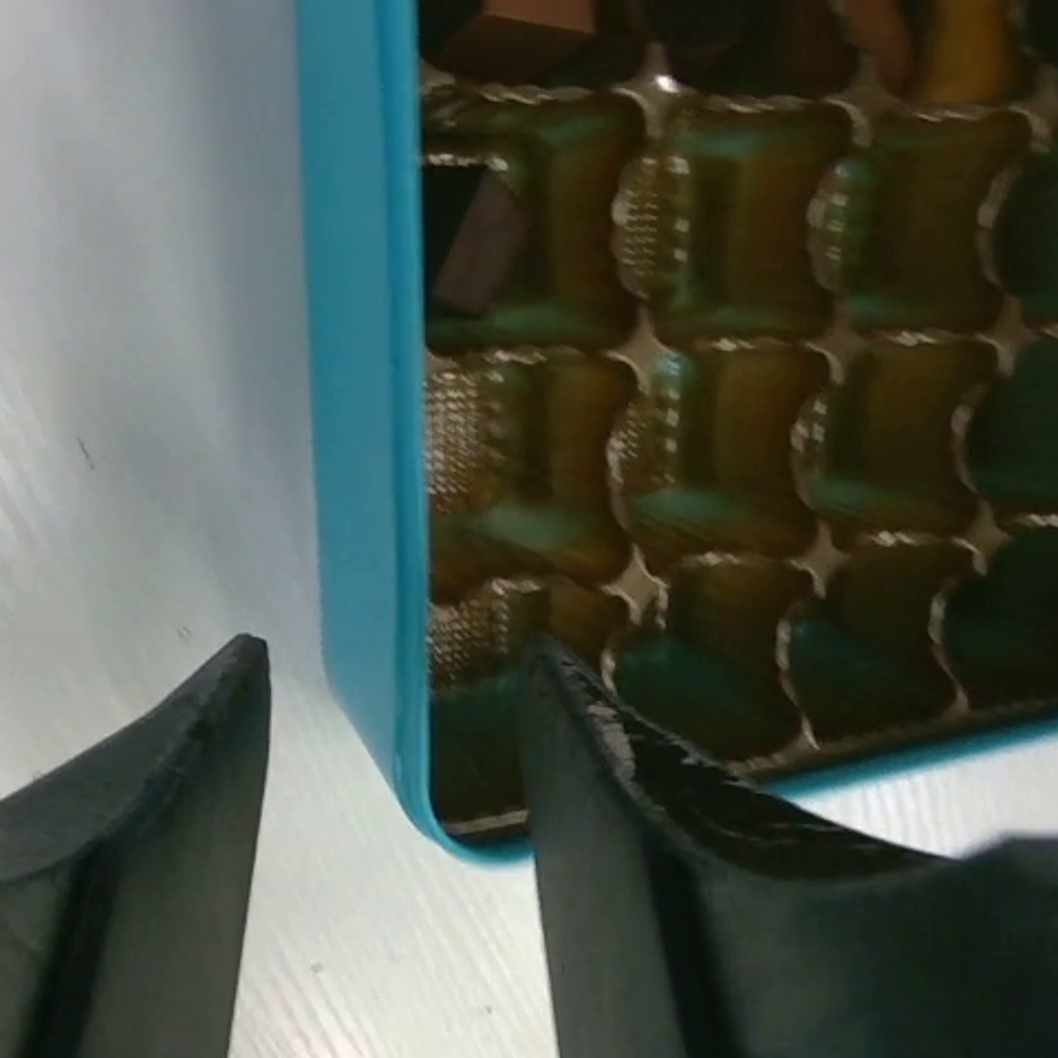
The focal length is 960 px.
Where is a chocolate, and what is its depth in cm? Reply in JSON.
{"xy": [470, 203], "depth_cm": 17.1}
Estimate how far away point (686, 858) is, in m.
0.065
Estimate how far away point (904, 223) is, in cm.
19.9
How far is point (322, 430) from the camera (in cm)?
19.1
